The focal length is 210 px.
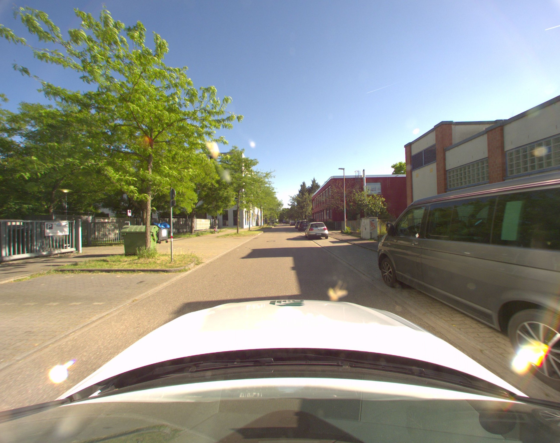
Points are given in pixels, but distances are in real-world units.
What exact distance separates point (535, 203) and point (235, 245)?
14.3 m

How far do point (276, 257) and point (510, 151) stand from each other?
31.7 feet

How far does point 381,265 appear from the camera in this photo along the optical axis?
5.22 meters

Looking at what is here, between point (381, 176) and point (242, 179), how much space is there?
943 inches

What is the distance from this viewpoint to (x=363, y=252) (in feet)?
32.4

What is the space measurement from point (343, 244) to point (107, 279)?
11.4 meters

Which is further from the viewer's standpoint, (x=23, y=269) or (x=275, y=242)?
(x=275, y=242)

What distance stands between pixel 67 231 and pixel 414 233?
14467 mm

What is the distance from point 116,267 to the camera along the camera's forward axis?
7.12 meters

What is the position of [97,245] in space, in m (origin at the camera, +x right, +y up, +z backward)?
(-12.61, -1.68, -14.21)

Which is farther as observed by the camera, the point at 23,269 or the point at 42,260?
the point at 42,260

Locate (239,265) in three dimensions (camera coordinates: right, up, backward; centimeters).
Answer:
(-163, -162, -768)

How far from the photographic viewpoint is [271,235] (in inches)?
938

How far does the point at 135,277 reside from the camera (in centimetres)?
631

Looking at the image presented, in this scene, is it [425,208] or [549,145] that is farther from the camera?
[549,145]

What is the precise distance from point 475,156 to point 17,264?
18.6 meters

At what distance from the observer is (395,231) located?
4.64 meters

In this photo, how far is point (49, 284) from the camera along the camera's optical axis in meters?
5.56

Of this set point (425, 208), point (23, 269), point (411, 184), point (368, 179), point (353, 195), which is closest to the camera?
point (425, 208)

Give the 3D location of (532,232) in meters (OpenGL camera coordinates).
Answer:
(2.42, -0.12, -2.03)

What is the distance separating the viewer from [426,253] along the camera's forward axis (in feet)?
11.3

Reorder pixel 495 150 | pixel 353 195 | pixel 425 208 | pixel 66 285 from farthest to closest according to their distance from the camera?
1. pixel 353 195
2. pixel 495 150
3. pixel 66 285
4. pixel 425 208

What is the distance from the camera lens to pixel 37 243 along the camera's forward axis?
906 centimetres
